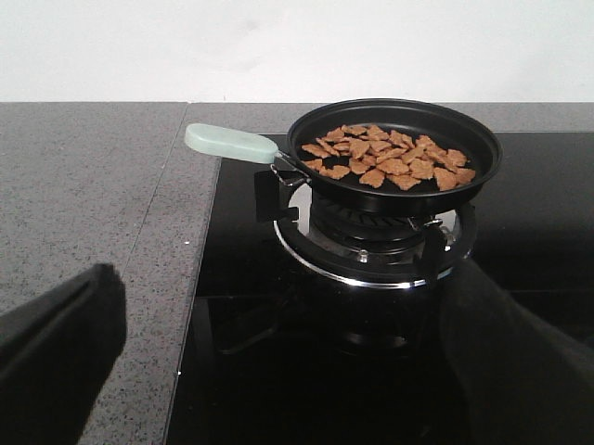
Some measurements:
From the camera, how far is the spot at (35, 166) (inches)? Reply in plain English. Its depth is about 19.5 in.
By what amount is the spot at (96, 93) deeper than the spot at (372, 298) (inches)? Reply in plain English. By about 11.3 in.
Is the distance from the camera to the spot at (401, 195) greater than the distance to the spot at (254, 36)? True or false? false
Which of the spot at (235, 297) and the spot at (304, 362) is at the front, depth-wise? Reply in plain English. It's the spot at (304, 362).
